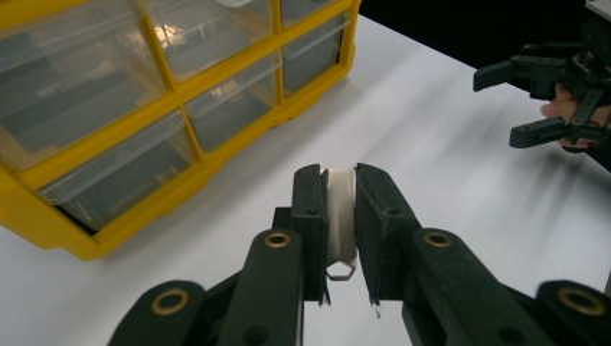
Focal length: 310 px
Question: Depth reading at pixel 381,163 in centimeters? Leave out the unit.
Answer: 37.1

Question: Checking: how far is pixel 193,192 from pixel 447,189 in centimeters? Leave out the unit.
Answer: 28.0

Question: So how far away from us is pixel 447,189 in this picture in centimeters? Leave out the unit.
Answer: 35.5

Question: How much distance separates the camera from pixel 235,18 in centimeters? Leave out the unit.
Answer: 26.4

